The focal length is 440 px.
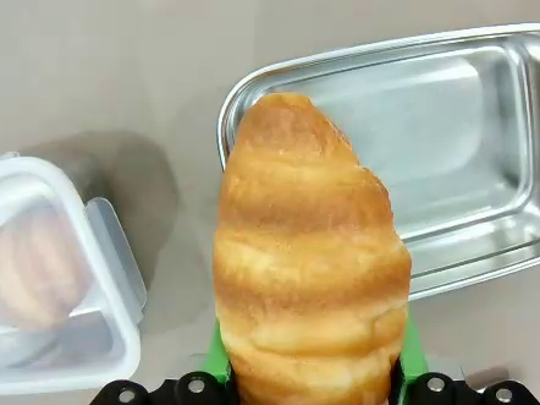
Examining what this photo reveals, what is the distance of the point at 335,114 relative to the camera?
0.235 m

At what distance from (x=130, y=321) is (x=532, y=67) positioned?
10.04 inches

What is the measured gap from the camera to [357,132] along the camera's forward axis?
23.9 cm

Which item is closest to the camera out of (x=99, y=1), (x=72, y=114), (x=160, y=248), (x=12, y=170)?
(x=12, y=170)

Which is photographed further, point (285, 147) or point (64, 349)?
point (64, 349)

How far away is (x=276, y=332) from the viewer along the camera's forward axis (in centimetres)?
10.2

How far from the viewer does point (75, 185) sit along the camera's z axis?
0.632 ft

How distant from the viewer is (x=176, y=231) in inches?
10.29

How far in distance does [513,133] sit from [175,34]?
0.203 metres

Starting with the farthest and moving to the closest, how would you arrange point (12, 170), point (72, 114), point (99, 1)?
point (72, 114) > point (99, 1) > point (12, 170)

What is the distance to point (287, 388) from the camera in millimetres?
103

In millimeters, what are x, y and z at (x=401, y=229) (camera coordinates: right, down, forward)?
(77, 16, 250)

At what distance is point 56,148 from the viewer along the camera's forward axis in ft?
0.801

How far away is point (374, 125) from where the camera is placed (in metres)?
0.237

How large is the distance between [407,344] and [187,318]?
7.60 inches

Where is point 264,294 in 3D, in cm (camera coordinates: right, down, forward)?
(-0.1, 2.1, 10.2)

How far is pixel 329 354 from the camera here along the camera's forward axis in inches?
4.01

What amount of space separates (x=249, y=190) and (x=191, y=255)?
0.554 feet

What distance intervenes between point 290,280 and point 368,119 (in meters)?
0.157

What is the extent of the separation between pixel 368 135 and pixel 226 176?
14.4 cm

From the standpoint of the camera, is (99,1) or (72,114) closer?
(99,1)

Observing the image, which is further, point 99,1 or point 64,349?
point 64,349

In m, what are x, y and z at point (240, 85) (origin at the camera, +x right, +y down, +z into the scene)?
(-0.013, -0.049, 0.180)
